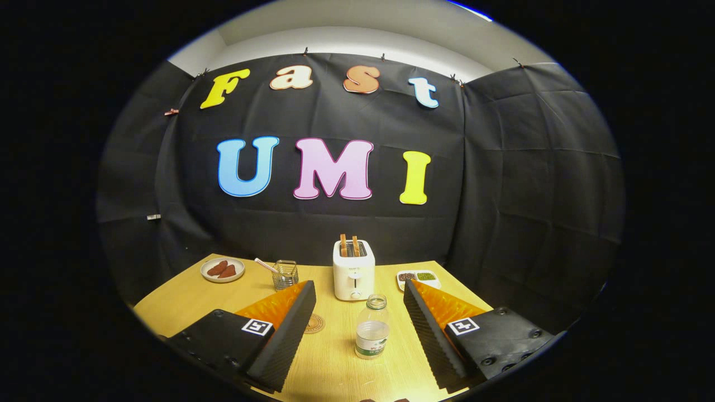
Checking: how far is the capless bottle located at (372, 330) from my camera right now?
1: 21.6 cm
2: 32.5 cm
3: 48.8 cm
4: 73.5 cm
Answer: 1: 21.6 cm
Depth to the coaster located at (315, 323), please.
1: 34.6 cm
2: 23.6 cm
Answer: 1: 34.6 cm
Between the plate located at (223, 269) and the spot at pixel (324, 143), how far is it?
1: 75.3 cm
2: 163.3 cm
Answer: 1: 75.3 cm
